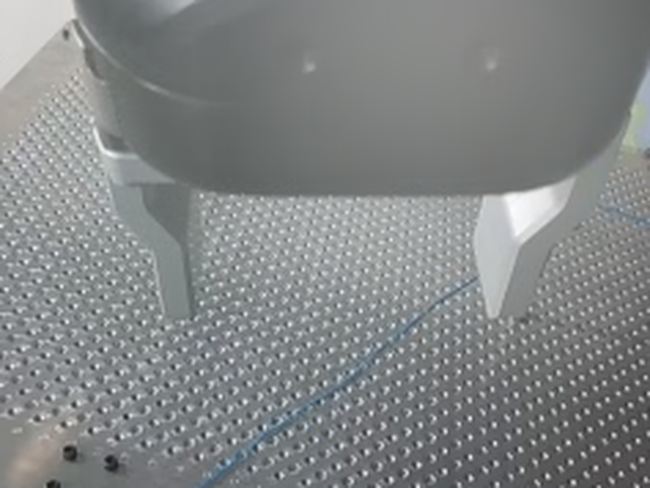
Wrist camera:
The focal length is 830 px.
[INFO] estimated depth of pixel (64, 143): 0.879 m.
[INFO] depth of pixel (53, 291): 0.706 m.
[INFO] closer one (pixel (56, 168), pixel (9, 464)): Pixel (9, 464).
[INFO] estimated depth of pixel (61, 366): 0.643 m.
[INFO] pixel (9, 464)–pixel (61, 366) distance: 0.099 m.
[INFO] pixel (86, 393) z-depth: 0.626 m.
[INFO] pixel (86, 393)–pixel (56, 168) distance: 0.305 m.
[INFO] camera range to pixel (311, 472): 0.608 m.
